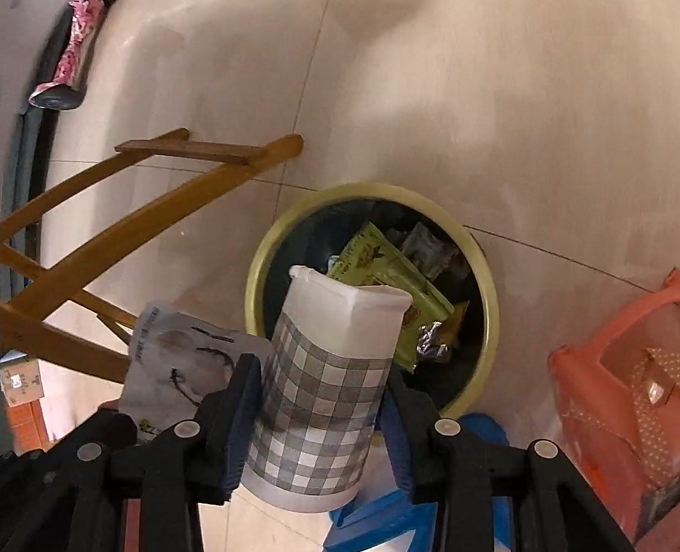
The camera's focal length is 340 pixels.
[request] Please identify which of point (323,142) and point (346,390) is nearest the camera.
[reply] point (346,390)
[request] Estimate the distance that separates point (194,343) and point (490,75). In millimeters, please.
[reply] 633mm
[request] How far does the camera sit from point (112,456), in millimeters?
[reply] 63mm
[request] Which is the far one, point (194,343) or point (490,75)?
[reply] point (490,75)
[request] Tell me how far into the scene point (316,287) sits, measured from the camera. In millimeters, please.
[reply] 104mm
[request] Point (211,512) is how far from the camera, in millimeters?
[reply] 871mm
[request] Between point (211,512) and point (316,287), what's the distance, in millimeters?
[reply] 1174mm
